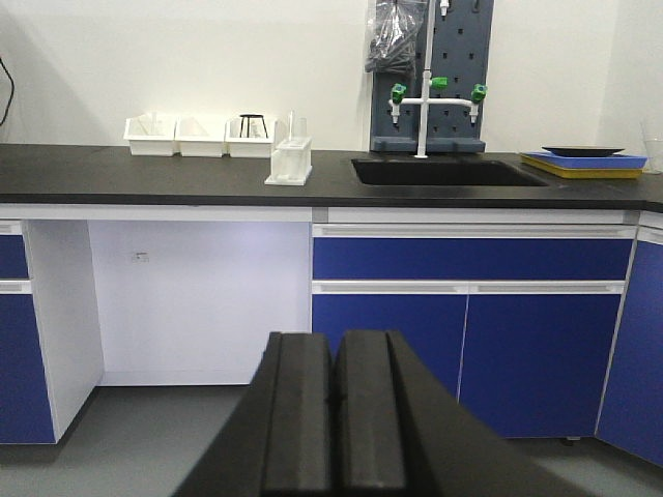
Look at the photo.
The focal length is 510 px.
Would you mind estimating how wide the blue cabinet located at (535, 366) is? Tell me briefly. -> The blue cabinet located at (535, 366) is approximately 0.368 metres in width.
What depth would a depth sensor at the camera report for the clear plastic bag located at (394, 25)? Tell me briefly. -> The range from the camera to the clear plastic bag located at (394, 25) is 1.722 metres.
